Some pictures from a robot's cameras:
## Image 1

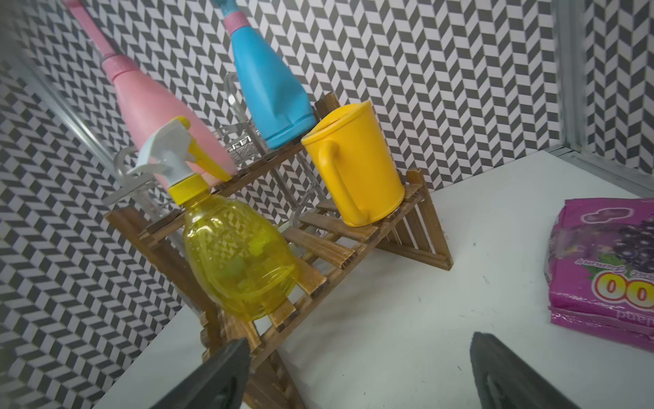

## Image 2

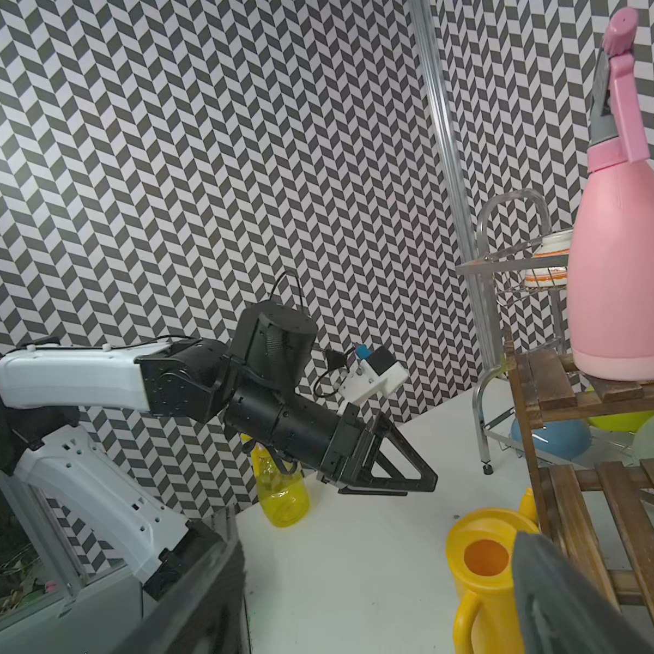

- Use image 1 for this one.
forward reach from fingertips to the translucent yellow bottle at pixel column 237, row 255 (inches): 4.4
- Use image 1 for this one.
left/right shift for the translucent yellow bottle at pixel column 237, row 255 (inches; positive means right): -3.9
